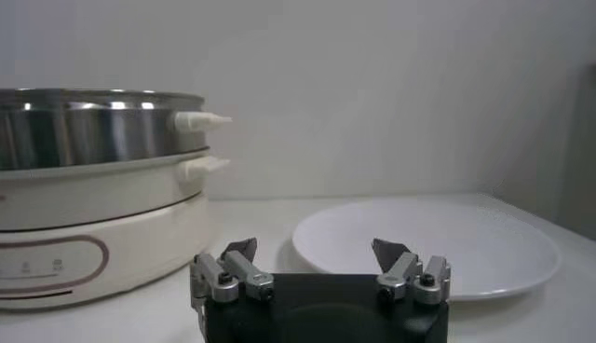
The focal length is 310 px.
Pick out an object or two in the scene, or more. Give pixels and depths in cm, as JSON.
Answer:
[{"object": "steamer", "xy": [93, 201], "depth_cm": 30.7}]

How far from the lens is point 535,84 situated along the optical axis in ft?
2.102

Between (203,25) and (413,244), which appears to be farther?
(203,25)

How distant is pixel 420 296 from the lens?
14.2 centimetres

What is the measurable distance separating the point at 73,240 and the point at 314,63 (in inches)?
20.25

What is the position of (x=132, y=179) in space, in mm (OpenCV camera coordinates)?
(-181, 7, 326)

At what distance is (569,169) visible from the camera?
2.212ft

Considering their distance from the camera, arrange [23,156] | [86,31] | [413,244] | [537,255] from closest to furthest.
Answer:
1. [23,156]
2. [537,255]
3. [413,244]
4. [86,31]

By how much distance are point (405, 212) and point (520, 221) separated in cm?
16.4

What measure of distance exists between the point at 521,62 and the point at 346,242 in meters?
0.552

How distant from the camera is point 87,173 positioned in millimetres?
299

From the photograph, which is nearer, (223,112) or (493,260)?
(493,260)

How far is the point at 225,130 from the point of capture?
664 millimetres

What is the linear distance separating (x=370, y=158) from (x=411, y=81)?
0.184 metres

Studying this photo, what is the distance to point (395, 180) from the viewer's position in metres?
0.694

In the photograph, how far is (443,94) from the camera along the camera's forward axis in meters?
0.649

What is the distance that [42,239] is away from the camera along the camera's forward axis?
0.958ft

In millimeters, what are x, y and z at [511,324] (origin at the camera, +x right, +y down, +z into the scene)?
(181, 131, 260)
